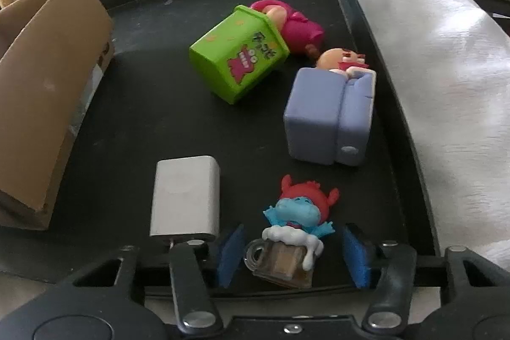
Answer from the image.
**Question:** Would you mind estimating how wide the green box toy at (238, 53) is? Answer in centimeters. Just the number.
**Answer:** 5.5

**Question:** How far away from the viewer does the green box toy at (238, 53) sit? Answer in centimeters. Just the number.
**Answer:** 17.7

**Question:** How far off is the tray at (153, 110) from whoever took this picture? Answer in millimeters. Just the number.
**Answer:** 209

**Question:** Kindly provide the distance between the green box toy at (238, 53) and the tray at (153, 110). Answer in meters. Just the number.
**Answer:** 0.080

